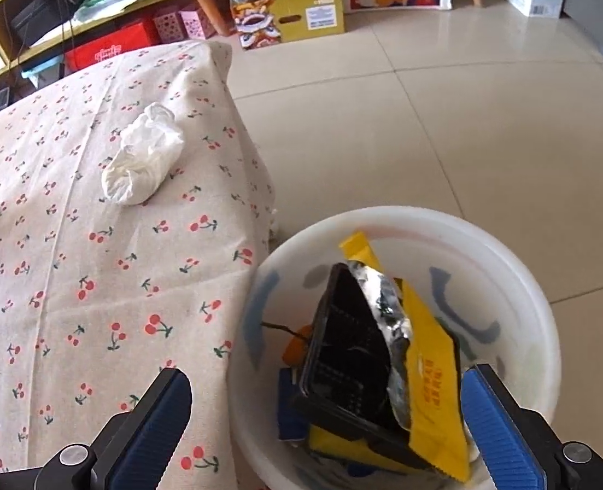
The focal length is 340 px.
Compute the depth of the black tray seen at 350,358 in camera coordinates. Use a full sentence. The z-distance from the camera to the black tray seen at 350,358 is 22.5 centimeters.
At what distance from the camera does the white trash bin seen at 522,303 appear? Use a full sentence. The camera is separated from the white trash bin seen at 522,303 by 20.5 centimeters.
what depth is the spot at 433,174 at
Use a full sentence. Seen from the camera, the spot at 433,174 lies at a depth of 65.3 centimeters.
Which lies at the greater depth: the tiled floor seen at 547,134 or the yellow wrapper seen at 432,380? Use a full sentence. From the camera's viewpoint, the farther of the tiled floor seen at 547,134 and the yellow wrapper seen at 432,380 is the tiled floor.
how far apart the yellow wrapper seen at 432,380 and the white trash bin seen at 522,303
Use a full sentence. The estimated distance from the white trash bin seen at 522,303 to the yellow wrapper seen at 432,380 is 7.1 centimeters.
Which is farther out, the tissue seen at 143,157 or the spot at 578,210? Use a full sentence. Of the tissue seen at 143,157 and the spot at 578,210, the one sitting further away is the spot at 578,210.
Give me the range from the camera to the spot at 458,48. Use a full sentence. The spot at 458,48 lies at roughly 86.7 centimeters from the camera.
